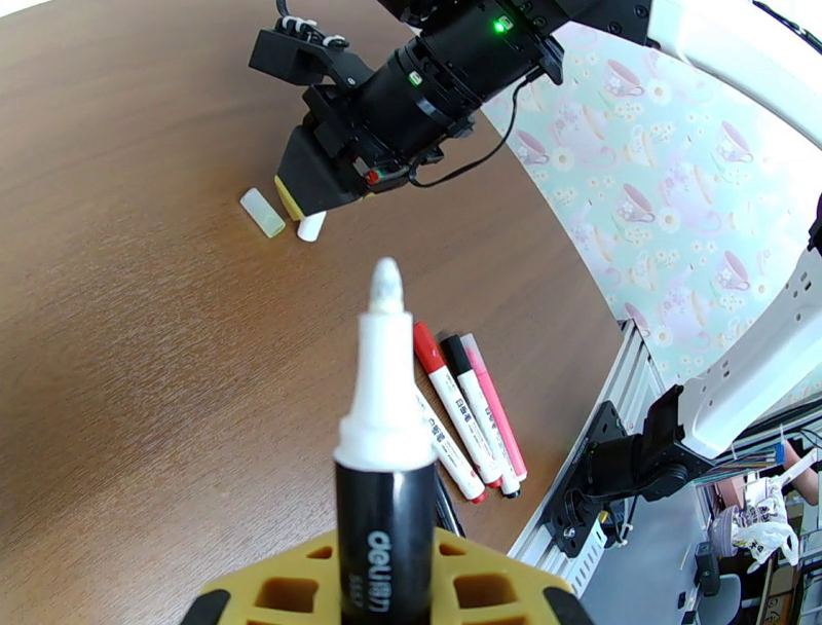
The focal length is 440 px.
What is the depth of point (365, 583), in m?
0.05
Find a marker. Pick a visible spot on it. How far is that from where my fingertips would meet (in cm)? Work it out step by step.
Where the fingertips would meet: at (401, 538), depth ≈ 9.0 cm
Marker: at (386, 519), depth ≈ 5.4 cm
Ahead = object depth − fingertip depth = 5.4 − 9.0 = -3.6 cm
Right of the fingertips ≈ -0.3 cm
Down from the fingertips ≈ -2.2 cm
Distance = √(ahead² + right² + down²) = √((-3.6)² + (-0.3)² + (-2.2)²) = 4.2 cm
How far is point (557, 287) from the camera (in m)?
0.49
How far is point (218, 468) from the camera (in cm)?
22.0
